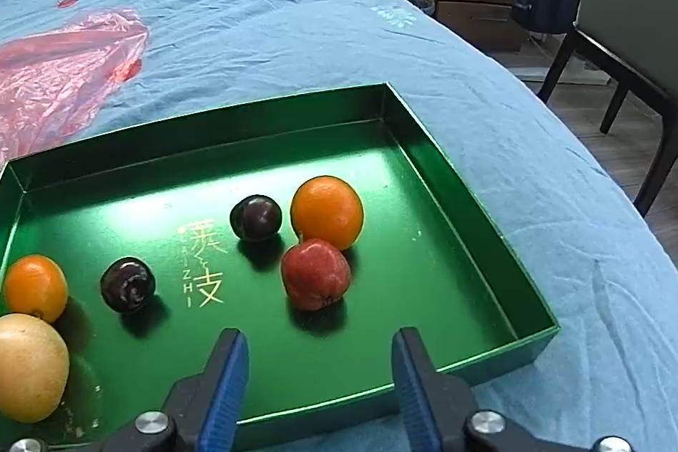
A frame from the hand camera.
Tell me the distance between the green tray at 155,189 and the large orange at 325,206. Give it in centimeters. around 12.9 cm
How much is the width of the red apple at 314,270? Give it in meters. around 0.032 m
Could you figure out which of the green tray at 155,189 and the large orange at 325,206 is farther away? the green tray
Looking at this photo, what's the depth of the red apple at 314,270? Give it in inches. around 7.9 in
